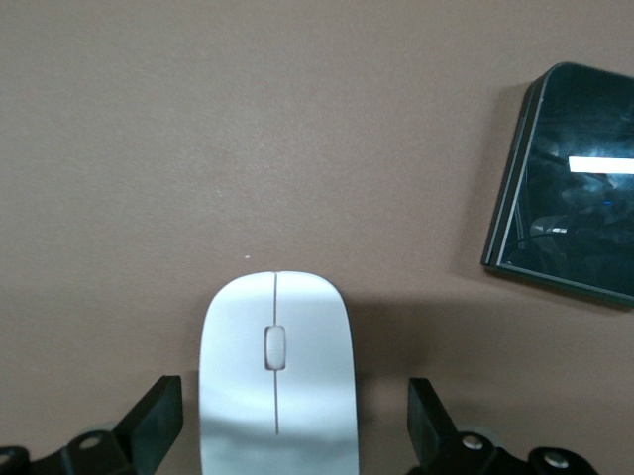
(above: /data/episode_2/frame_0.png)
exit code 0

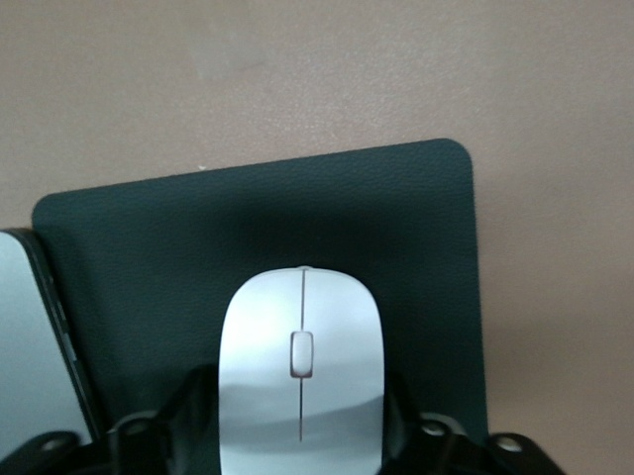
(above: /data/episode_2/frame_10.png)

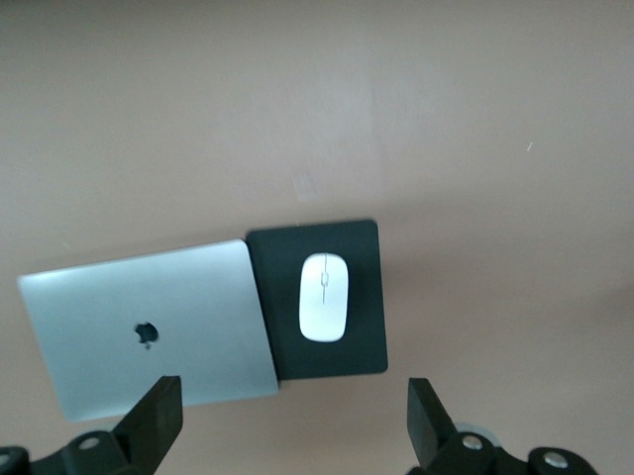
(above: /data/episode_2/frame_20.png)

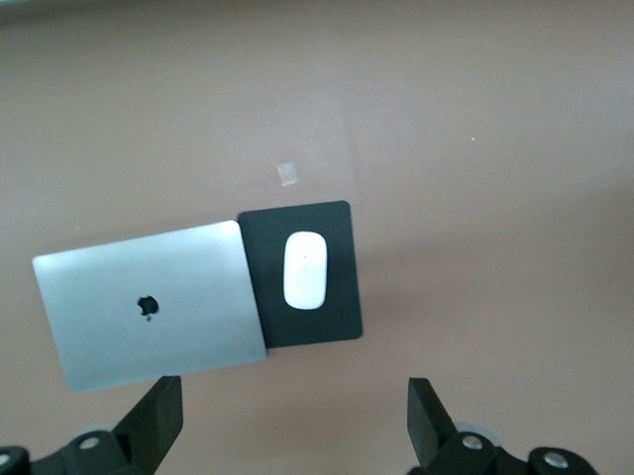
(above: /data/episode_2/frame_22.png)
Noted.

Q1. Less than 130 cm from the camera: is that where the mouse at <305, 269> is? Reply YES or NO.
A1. YES

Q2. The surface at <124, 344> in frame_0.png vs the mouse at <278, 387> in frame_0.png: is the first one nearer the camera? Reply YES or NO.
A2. NO

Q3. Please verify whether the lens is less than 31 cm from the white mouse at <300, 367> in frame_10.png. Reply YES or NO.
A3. YES

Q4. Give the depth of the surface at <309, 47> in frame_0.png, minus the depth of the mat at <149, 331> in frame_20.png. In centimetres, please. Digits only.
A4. -33.3

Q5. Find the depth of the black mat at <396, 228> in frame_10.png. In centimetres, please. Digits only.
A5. 14.0

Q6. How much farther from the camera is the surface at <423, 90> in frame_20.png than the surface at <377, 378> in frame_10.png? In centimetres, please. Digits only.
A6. 30.3

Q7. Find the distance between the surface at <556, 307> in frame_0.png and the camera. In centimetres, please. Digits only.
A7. 16.0

